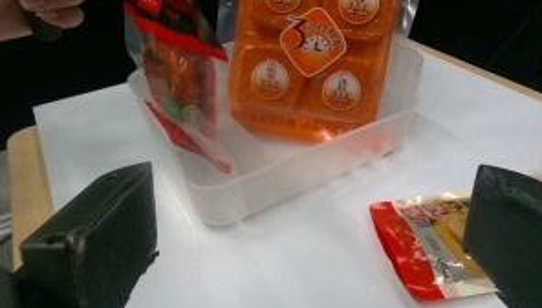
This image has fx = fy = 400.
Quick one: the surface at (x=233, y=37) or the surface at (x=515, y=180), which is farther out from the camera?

the surface at (x=233, y=37)

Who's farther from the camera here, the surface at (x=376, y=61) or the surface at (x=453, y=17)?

the surface at (x=453, y=17)

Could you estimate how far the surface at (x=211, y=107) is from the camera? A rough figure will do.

26 cm

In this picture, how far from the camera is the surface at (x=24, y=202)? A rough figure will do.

39 cm

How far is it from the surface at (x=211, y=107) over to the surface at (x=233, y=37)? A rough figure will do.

16 cm

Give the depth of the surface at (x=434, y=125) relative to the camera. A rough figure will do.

42 cm

